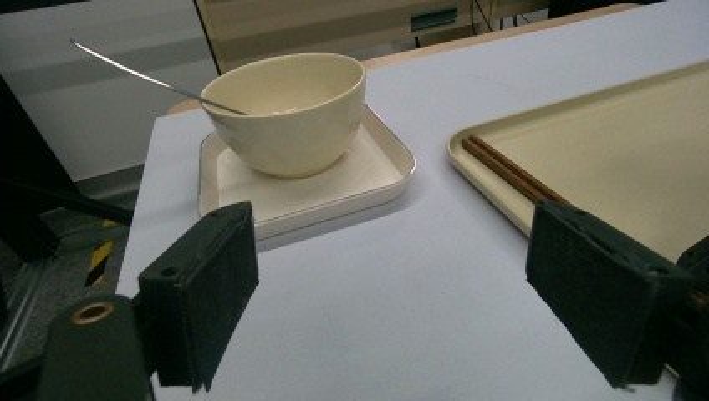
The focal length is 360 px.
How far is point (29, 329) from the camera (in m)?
0.963
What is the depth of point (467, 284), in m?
0.189
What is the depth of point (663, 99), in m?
0.315
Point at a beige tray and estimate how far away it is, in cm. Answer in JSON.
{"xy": [611, 146], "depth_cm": 26.9}
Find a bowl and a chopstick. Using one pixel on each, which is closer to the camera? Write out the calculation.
Bowl: pixel (296, 92), depth ≈ 31.7 cm
Chopstick: pixel (500, 162), depth ≈ 25.9 cm
Compare the depths: 25.9 < 31.7
Answer: chopstick
